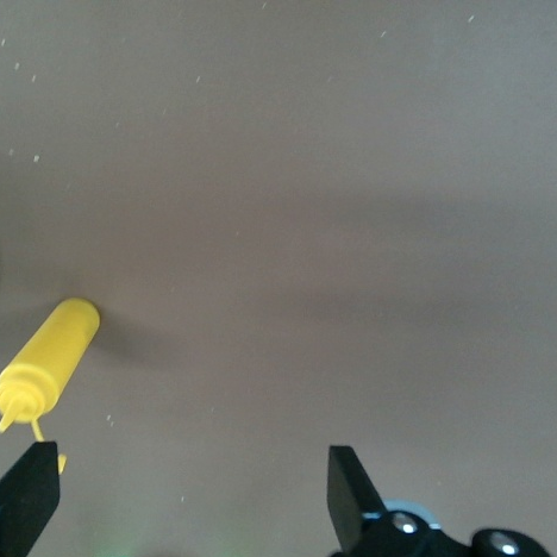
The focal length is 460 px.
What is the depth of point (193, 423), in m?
0.54
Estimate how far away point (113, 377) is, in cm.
51.2
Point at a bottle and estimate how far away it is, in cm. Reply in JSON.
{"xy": [49, 358], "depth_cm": 36.9}
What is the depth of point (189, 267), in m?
0.46
